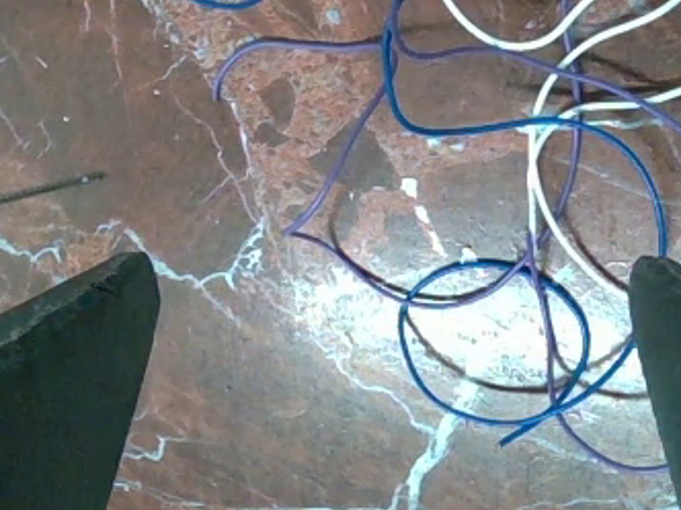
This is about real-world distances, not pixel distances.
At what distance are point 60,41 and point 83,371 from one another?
8.59 inches

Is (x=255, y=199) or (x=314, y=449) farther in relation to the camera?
(x=314, y=449)

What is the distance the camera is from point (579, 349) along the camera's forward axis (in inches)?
9.54

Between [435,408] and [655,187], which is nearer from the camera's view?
[655,187]

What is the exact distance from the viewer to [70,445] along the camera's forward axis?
0.121 metres

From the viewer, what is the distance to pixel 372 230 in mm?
265

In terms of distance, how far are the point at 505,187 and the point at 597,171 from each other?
0.092ft

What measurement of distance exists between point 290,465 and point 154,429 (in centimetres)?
6.7

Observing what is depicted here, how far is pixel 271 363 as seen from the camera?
1.003 ft

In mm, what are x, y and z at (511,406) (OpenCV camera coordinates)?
(55, 48, 261)

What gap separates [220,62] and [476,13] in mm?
93

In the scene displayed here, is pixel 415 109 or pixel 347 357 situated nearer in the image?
pixel 415 109

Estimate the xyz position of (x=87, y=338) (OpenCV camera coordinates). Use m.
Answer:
(-0.037, 0.012, 0.123)

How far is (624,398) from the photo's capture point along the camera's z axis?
9.46 inches

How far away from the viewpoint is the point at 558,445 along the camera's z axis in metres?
0.257

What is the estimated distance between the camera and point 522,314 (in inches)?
9.75

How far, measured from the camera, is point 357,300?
277 mm

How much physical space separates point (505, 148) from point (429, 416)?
9.9 cm

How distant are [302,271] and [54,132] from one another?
0.119 m

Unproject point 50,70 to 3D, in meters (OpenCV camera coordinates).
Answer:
(-0.112, -0.071, 0.312)

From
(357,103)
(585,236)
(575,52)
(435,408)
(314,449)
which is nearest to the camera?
(575,52)

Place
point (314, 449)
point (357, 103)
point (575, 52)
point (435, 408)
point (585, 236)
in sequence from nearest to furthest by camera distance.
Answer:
point (575, 52)
point (585, 236)
point (357, 103)
point (435, 408)
point (314, 449)

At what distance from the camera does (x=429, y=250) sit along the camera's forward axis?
0.841 feet
